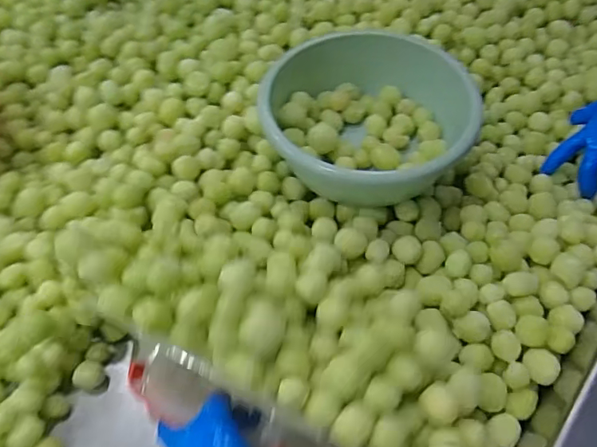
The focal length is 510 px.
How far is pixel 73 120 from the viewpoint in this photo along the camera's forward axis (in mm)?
657

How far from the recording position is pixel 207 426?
0.441 meters

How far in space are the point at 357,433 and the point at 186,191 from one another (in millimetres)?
322

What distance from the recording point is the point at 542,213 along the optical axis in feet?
1.914

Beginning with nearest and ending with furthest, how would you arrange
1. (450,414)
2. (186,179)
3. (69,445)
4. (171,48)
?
(450,414) < (69,445) < (186,179) < (171,48)

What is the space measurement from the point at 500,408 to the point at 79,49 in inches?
26.30

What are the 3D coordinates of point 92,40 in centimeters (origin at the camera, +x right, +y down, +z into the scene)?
(-28.0, -24.9, 70.4)

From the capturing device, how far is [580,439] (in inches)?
13.78

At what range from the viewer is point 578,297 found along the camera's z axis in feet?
1.648

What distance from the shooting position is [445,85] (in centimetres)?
59.3

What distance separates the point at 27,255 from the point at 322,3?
1.912 ft

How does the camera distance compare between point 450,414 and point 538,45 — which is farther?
point 538,45

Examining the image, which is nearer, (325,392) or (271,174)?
(325,392)

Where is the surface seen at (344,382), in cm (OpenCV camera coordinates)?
(3.6, 12.6, 40.4)

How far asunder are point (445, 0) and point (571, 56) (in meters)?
0.208

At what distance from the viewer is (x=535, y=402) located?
1.506 feet

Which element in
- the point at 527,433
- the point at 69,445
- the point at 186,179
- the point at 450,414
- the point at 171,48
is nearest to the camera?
the point at 450,414

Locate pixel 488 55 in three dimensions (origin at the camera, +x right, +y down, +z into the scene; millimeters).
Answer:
(273, -243, 731)

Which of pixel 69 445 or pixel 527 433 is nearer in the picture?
pixel 527 433

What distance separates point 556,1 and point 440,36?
0.195 m

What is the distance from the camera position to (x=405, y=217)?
579 millimetres

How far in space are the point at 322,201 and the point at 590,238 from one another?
293mm

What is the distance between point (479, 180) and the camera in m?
0.600
